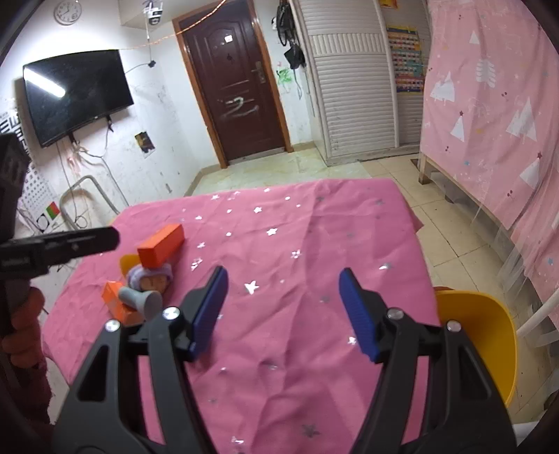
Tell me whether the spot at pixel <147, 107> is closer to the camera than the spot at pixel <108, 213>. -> no
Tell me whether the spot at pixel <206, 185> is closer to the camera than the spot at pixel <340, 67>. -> no
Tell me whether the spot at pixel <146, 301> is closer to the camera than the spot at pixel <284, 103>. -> yes
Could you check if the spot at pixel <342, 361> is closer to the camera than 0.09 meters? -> no
